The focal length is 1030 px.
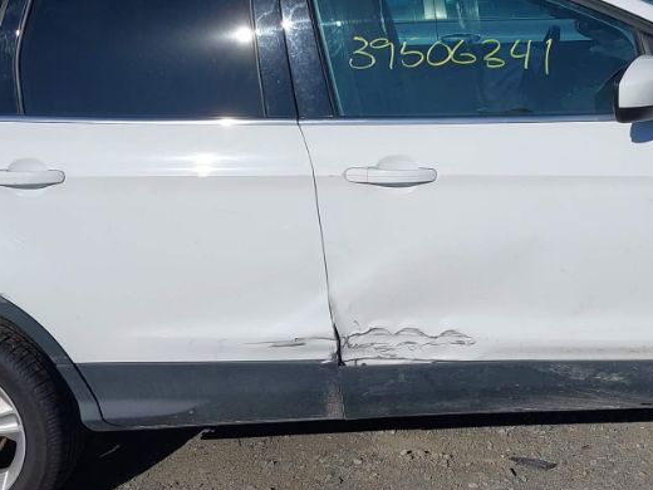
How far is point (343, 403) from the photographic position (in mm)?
3321

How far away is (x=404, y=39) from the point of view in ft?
10.5

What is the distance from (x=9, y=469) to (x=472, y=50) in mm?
2027

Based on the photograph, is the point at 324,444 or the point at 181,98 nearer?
the point at 181,98

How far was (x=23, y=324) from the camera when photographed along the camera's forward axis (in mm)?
3343

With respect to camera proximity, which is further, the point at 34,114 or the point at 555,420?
the point at 555,420

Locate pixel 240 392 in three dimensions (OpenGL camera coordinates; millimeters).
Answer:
(-270, -466, -3328)

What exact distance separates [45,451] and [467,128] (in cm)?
170

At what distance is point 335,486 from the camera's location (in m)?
3.62

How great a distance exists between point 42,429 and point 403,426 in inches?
52.4

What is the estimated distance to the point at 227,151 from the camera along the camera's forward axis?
3.12 m

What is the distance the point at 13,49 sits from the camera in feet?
10.9

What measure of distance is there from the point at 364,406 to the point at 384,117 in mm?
929

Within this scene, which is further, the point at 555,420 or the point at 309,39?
the point at 555,420

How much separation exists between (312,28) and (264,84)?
9.2 inches

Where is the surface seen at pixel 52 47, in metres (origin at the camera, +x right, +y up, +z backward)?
(-0.87, 0.63, -3.30)

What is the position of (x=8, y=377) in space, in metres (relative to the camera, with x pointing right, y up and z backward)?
(-1.00, -0.41, -3.35)

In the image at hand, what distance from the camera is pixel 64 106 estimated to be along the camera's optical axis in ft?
10.7

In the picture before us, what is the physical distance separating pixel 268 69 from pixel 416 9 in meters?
0.51

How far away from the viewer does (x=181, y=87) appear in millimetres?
3202

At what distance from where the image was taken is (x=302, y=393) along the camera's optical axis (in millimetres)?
3314
